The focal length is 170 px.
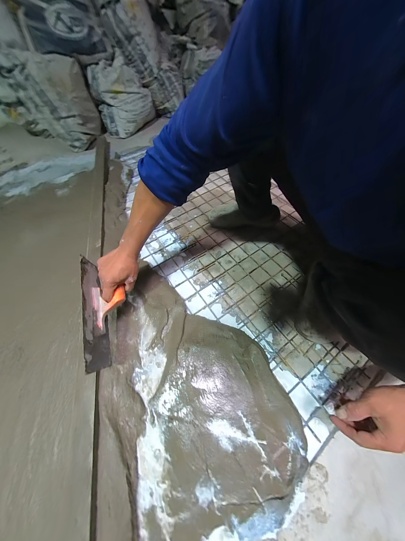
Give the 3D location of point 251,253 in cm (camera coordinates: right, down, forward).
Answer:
(18.0, -6.4, 64.2)

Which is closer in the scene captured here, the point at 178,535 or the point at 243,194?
the point at 178,535

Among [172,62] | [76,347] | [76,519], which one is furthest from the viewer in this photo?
[172,62]

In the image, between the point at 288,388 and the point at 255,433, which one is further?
the point at 288,388

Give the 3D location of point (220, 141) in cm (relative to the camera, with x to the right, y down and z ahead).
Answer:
(2.4, -17.0, 23.1)

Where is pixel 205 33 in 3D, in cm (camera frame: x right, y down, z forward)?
(1.9, -142.1, 104.9)

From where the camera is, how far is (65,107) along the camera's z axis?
94.4 centimetres

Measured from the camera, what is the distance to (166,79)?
1156mm

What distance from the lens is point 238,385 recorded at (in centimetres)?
42.1

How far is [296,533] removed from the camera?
31.3 cm

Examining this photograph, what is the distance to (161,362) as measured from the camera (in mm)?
451

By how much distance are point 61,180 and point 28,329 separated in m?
0.813

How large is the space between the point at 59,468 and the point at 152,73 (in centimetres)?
180.6

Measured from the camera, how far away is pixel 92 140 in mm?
1078

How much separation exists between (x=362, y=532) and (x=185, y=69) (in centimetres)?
209.2

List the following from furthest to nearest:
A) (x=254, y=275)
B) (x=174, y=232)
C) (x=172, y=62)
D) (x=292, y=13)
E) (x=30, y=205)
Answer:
1. (x=172, y=62)
2. (x=30, y=205)
3. (x=174, y=232)
4. (x=254, y=275)
5. (x=292, y=13)

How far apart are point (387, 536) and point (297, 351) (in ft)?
1.007

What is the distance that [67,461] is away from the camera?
347 mm

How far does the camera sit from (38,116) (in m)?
0.974

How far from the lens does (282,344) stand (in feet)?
1.594

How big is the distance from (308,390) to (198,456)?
0.952ft

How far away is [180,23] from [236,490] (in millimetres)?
2220

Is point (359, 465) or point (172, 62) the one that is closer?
point (359, 465)
